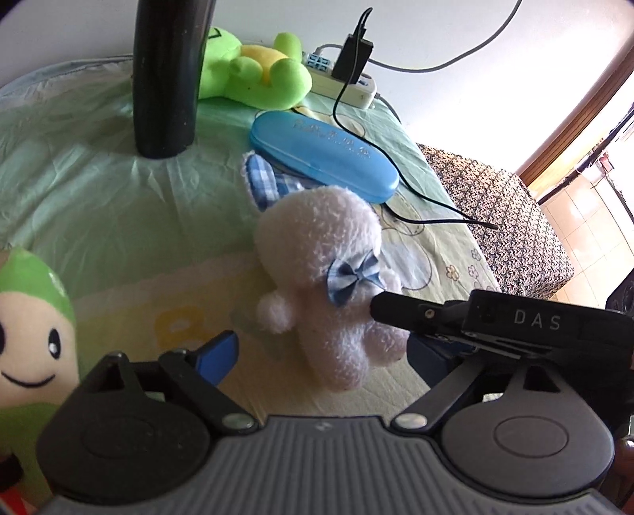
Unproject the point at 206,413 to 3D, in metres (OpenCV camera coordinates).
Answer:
(-0.029, 0.037, 0.061)

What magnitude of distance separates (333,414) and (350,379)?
0.03 meters

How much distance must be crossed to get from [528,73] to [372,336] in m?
0.85

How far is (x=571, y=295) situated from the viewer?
1788mm

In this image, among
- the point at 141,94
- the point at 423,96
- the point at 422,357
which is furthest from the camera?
the point at 423,96

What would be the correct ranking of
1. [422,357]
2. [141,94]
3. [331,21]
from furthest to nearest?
[331,21] > [141,94] > [422,357]

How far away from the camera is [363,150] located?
0.842 feet

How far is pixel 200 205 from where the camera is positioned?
0.20m

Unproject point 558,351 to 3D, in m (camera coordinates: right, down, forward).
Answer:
(0.090, 0.034, 0.085)

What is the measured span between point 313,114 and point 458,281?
0.829 ft

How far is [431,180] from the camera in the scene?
0.35 meters

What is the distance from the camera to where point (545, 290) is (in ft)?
2.40

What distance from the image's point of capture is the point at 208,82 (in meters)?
0.23

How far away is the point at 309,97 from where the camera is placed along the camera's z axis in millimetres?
348

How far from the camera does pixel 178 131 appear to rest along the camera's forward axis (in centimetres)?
20.4

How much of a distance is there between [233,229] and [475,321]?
0.553 ft

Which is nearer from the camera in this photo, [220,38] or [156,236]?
[156,236]

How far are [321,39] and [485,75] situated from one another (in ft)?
1.40

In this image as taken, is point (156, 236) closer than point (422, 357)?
No

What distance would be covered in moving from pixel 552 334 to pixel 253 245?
18.7 cm

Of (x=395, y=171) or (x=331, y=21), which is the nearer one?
(x=395, y=171)

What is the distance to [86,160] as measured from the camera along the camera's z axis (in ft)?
0.59

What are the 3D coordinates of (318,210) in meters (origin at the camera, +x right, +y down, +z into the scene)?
(-0.004, -0.027, 0.153)
